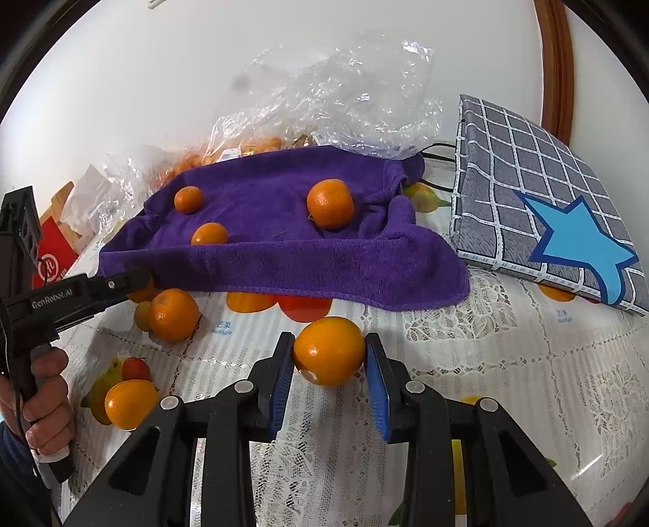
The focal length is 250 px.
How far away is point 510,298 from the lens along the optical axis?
14.1 cm

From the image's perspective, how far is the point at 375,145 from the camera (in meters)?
0.260

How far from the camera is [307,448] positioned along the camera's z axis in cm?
10.2

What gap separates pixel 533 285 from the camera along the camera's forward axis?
0.468 ft

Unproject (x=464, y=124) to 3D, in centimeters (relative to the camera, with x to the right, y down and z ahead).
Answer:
(18.8, -21.2, 26.4)

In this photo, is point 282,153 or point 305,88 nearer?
point 282,153

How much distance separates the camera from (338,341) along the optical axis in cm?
10.5

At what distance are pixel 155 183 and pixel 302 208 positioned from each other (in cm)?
34.3

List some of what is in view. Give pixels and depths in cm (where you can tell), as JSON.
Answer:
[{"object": "towel", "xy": [304, 251], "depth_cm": 15.3}, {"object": "red box", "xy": [53, 259]}, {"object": "grey checked cushion", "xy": [527, 182], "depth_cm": 19.9}]

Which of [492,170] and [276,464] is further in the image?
[492,170]

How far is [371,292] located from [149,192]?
1.456ft

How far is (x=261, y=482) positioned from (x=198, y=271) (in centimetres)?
15.5

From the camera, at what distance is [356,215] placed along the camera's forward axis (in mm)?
215

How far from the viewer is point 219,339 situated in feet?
0.513

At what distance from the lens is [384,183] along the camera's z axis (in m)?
0.231

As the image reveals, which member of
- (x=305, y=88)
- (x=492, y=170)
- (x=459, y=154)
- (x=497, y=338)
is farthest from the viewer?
(x=305, y=88)

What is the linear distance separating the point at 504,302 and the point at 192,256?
229mm

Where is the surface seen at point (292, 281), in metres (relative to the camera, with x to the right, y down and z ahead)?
(-0.025, 0.004, 0.168)
